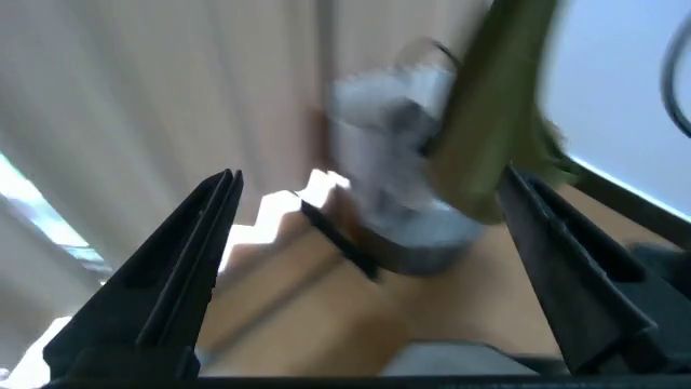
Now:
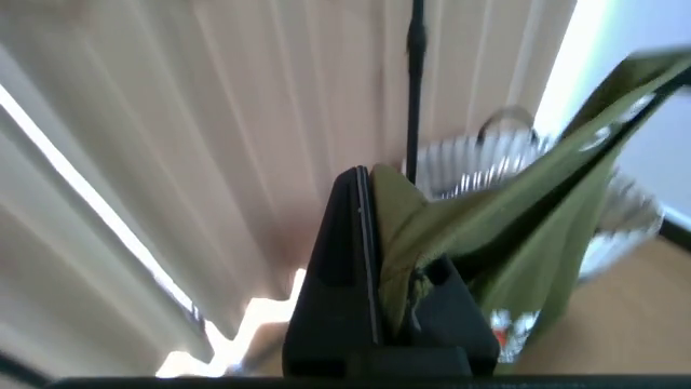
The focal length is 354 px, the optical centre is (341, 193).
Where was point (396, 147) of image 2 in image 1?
[317, 87]
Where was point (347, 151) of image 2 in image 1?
[262, 86]
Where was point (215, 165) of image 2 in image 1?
[95, 80]
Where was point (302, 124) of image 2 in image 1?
[204, 42]
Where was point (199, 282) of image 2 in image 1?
[93, 230]
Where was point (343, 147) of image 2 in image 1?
[258, 81]
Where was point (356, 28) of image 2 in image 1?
out of view
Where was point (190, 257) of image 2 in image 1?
[78, 198]
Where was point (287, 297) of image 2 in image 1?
hidden
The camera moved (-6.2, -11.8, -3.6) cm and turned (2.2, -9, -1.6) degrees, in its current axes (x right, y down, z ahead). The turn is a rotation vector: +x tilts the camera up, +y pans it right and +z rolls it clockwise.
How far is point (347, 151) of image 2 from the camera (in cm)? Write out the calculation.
In image 1: (262, 86)
Lens distortion: small
Without the rotation = (262, 86) rotated by (-2.2, 9, 1.6) degrees = (322, 101)
Disparity in y = 101 - 151 = -50 px
Pixels from centre = 101 - 193 = -92 px
Depth = (focal length * move down - pixels from centre * move ahead) / disparity = (354 * (-11.8) - (-92) * (-3.6)) / (-50) = (-4177.2 - 331.2) / (-50) = -4508.4 / (-50) = 90.2 cm
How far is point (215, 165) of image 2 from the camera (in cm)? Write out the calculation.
In image 1: (95, 80)
Lens distortion: small
Without the rotation = (95, 80) rotated by (-2.2, 9, 1.6) degrees = (175, 98)
Disparity in y = 98 - 165 = -67 px
Pixels from centre = 98 - 193 = -95 px
Depth = (focal length * move down - pixels from centre * move ahead) / disparity = (354 * (-11.8) - (-95) * (-3.6)) / (-67) = (-4177.2 - 342) / (-67) = -4519.2 / (-67) = 67.5 cm
